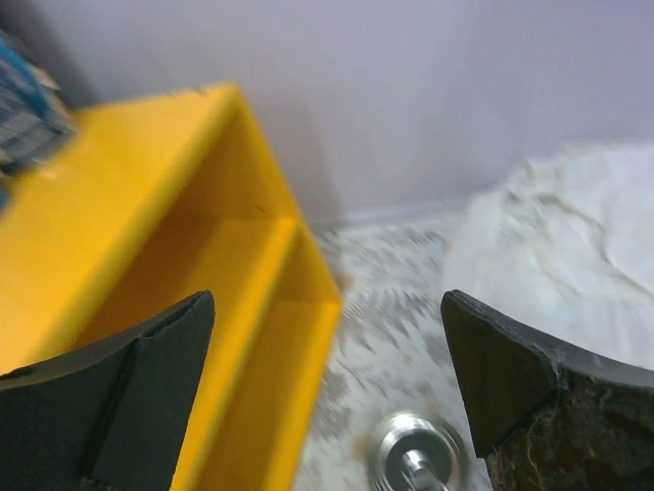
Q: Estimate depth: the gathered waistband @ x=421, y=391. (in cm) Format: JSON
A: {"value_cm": null}
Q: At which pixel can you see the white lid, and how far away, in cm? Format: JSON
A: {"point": null, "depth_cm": null}
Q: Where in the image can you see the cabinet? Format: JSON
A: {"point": [153, 256]}
